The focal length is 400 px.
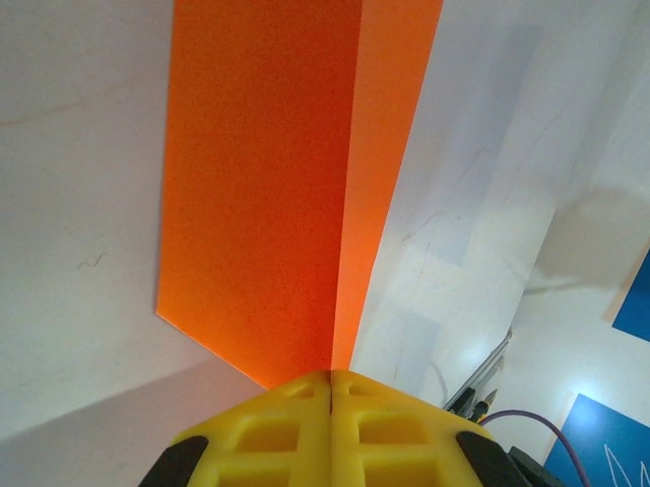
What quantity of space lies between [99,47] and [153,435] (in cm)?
9.8

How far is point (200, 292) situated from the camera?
0.299ft

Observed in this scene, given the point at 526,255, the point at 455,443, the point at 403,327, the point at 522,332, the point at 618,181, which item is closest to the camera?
the point at 455,443

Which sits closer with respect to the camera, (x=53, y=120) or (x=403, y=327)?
(x=53, y=120)

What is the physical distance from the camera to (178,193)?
84 mm

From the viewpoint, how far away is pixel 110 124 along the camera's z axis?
0.241ft

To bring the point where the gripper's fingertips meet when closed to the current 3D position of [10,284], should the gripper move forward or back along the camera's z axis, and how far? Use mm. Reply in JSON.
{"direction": "back", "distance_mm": 23}

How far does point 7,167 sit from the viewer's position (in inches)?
2.52

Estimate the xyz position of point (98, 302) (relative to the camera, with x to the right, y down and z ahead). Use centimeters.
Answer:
(-4.8, 1.3, 8.4)

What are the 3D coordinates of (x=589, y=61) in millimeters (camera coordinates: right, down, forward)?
(260, -179, 390)

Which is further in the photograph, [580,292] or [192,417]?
[580,292]

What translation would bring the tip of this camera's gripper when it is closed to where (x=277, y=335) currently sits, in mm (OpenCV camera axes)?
(-13, -13, 2)

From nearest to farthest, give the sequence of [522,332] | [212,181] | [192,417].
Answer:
[212,181], [192,417], [522,332]

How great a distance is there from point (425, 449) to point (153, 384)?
75 mm

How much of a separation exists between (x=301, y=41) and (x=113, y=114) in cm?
3.8

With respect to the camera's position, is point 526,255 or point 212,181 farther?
point 526,255

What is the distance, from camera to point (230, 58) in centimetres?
7.5

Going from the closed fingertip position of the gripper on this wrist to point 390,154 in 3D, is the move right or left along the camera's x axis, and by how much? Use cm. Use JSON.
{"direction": "right", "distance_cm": 2.3}

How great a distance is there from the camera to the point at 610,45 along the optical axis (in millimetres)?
446

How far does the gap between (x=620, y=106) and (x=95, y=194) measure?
70.5 centimetres

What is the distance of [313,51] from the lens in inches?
3.06

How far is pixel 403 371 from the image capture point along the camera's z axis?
0.273 m

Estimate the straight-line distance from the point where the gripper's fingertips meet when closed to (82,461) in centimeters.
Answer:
6.3

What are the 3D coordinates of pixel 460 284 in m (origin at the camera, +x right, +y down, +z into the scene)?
(0.104, 0.032, 0.308)

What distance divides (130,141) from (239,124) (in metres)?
0.021

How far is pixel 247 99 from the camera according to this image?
7.8 cm

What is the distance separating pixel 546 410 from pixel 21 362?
0.794 m
